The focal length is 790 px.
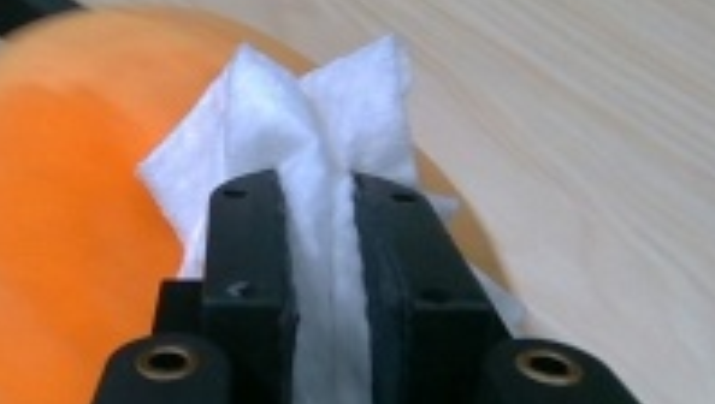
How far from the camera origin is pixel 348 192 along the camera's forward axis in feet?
0.324

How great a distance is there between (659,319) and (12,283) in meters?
0.161

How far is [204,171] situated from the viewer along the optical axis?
4.32 inches

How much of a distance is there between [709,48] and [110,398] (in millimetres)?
253

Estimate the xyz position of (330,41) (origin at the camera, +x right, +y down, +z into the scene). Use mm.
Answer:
(-11, -58, 283)

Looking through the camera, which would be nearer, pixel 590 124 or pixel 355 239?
pixel 355 239

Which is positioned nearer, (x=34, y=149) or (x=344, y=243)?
(x=344, y=243)

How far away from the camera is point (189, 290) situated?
85 mm

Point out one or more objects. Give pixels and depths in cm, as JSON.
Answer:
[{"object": "folded white wet wipe", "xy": [319, 218], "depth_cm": 9.5}, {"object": "ball", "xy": [12, 250], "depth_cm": 11.0}]

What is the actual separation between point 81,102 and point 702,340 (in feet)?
0.522

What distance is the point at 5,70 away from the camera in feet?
0.449

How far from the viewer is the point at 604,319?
0.211 m

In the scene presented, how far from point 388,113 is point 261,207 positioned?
0.037 meters

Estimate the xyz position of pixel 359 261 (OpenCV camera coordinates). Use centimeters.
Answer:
(0.0, 0.7, 9.3)

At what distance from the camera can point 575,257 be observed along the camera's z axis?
222 millimetres

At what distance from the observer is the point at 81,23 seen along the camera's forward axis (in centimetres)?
15.0

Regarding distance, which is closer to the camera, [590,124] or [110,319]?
[110,319]

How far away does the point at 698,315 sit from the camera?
0.689ft
